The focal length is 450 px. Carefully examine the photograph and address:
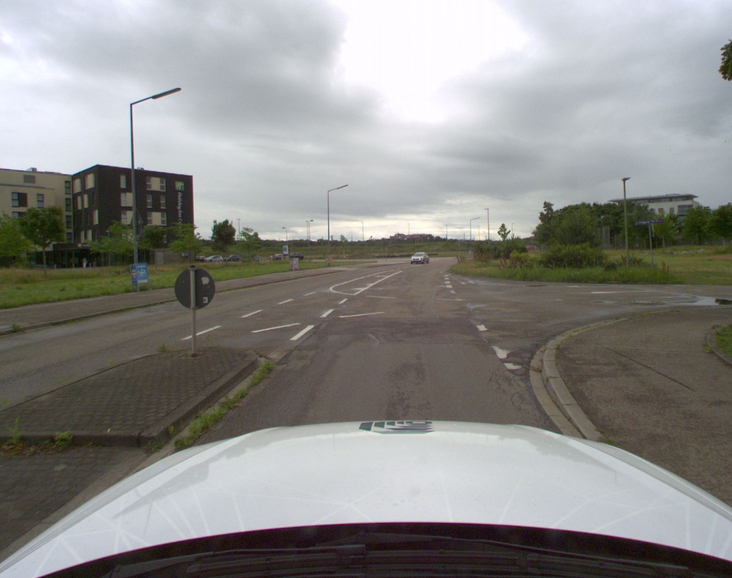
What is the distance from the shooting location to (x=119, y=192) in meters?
74.8

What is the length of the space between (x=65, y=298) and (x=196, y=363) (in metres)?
13.7

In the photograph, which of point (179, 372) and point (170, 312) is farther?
point (170, 312)

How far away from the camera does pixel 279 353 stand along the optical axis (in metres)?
7.42

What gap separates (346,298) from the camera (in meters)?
15.9

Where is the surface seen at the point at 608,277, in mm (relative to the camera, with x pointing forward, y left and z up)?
(21810, -12267, 573)

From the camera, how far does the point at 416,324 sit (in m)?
9.96

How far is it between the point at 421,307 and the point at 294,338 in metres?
5.20

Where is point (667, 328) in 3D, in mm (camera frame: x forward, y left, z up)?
(8063, -5633, -707)

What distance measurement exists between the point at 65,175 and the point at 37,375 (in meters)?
89.9

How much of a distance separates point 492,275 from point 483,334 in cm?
2028

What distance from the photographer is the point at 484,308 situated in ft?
40.6

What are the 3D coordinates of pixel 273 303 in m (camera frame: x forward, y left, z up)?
(15.05, 2.98, -0.43)

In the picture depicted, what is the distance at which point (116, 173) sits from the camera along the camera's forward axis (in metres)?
73.8

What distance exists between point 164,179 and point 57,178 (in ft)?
58.3

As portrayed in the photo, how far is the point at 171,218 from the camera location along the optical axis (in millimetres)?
80777

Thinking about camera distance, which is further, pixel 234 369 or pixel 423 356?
pixel 423 356

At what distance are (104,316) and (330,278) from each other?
16182 mm

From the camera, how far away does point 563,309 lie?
1187 cm

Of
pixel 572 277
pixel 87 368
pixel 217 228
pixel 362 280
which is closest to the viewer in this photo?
pixel 87 368

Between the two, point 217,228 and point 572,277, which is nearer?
point 572,277

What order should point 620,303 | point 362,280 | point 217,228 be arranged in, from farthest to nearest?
point 217,228
point 362,280
point 620,303

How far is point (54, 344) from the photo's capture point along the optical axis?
8.91m
